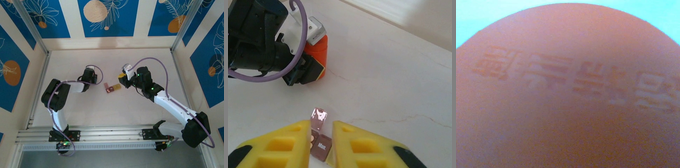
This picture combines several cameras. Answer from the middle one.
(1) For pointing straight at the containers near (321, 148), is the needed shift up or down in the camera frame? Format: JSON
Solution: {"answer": "down"}
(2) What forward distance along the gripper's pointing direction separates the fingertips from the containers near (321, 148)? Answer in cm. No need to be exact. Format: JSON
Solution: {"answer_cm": 12}
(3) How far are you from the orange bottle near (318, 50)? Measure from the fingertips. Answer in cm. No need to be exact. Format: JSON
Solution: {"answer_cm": 25}
